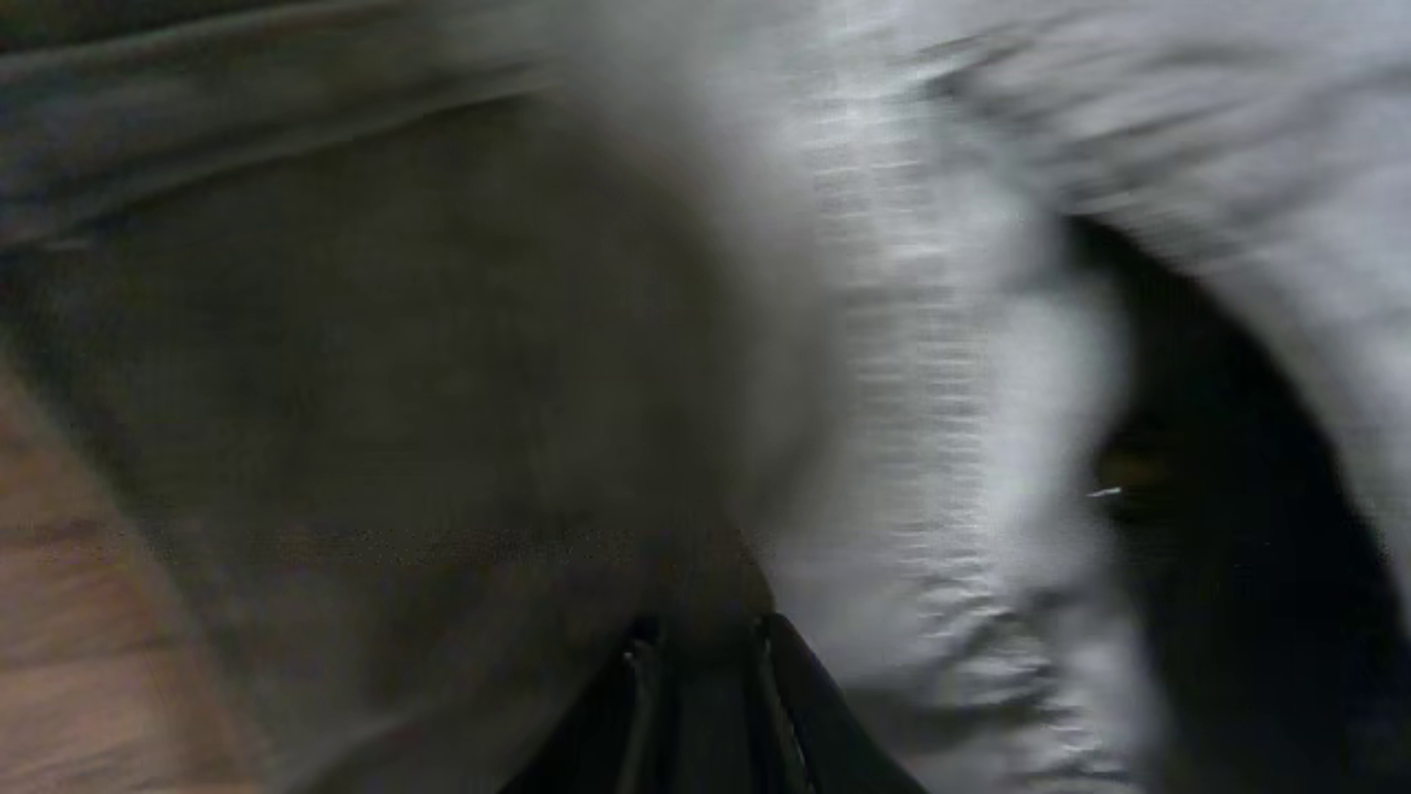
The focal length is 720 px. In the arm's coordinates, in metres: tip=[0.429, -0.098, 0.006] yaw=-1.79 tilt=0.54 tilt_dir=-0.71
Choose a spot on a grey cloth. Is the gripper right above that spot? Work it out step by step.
Grey cloth: pixel (556, 316)
Going straight down, the gripper lands at: (688, 633)
Gap right in the image ≈ -0.019 m
Gap up in the image ≈ 0.045 m
Image right, in the arm's axes = (cos(yaw), sin(yaw)) = (cos(-1.79), sin(-1.79)) = (-0.217, -0.976)
Image up, in the arm's axes = (-sin(yaw), cos(yaw)) = (0.976, -0.217)
Move = gap right × image right + gap up × image up = -0.019 × (-0.217, -0.976) + 0.045 × (0.976, -0.217) = (0.048, 0.009) m
Target = tip + move = (0.429, -0.098) + (0.048, 0.009) = (0.477, -0.089) m
Distance to move = √(0.048² + 0.009²) = 0.049 m
Lined up (within 0.02 m)? 0.049 ≥ 0.02, so no
